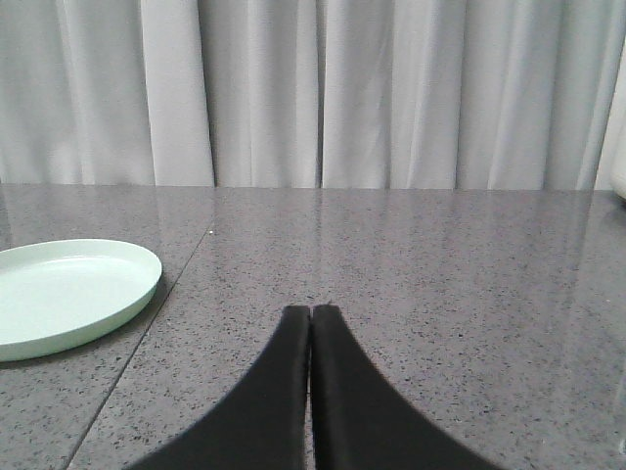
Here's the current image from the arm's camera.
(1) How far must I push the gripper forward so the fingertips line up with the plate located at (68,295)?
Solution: About 264mm.
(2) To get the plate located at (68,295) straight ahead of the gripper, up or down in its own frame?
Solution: Move down.
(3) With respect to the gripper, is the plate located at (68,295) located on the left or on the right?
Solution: Confirmed: left.
